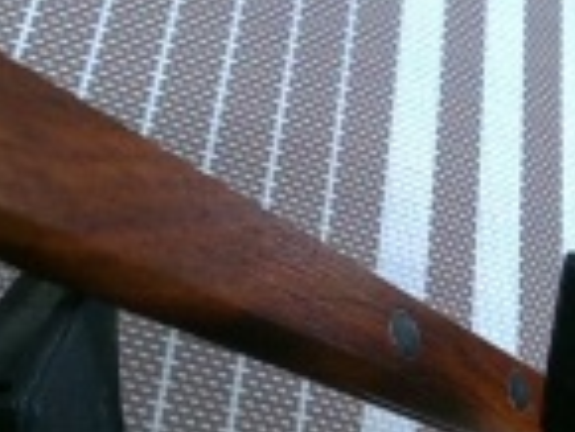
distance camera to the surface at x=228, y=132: 16.6 cm
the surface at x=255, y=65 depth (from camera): 17.5 cm
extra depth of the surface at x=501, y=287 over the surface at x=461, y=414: 6.5 cm
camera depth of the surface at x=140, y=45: 16.5 cm
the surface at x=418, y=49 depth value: 19.6 cm
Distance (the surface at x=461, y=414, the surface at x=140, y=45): 9.3 cm
